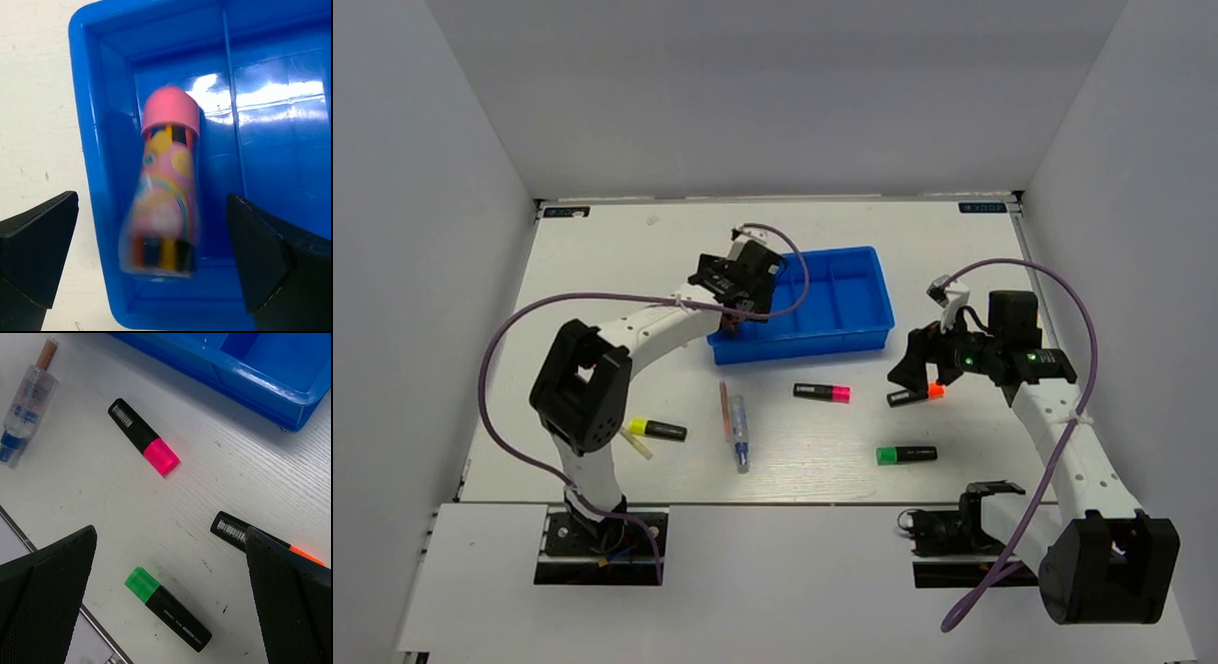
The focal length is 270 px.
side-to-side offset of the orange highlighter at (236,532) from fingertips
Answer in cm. 5.8 centimetres to the right.
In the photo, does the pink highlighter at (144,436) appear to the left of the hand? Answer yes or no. Yes.
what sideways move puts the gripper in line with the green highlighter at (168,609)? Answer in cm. 0.7 centimetres to the left.
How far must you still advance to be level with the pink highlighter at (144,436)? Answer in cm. 15.5 centimetres.
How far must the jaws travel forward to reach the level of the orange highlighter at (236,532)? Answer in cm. 6.0 centimetres.
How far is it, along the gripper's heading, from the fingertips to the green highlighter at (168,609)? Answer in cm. 0.8 centimetres.
